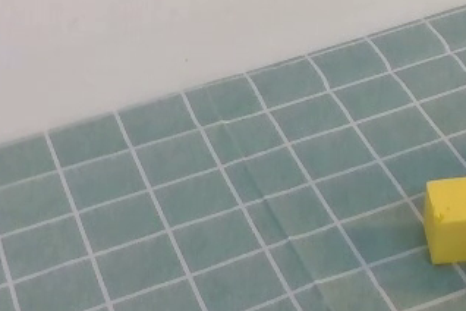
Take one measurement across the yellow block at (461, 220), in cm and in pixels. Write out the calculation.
Real size ≈ 4.7 cm
Opposite edges: (457, 177), (465, 259)
Size in pixels = √((465 - 457)² + (259 - 177)²) = 82 px
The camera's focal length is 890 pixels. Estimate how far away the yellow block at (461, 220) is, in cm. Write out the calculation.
Depth = focal length · real size / size in pixels = 890 · 4.7 / 82 = 51.0 cm
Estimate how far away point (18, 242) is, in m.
0.546
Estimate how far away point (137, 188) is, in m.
0.573
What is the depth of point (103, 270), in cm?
52.8
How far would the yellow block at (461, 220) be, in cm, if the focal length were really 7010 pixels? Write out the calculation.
Depth = focal length · real size / size in pixels = 7010 · 4.7 / 82 = 401.8 cm
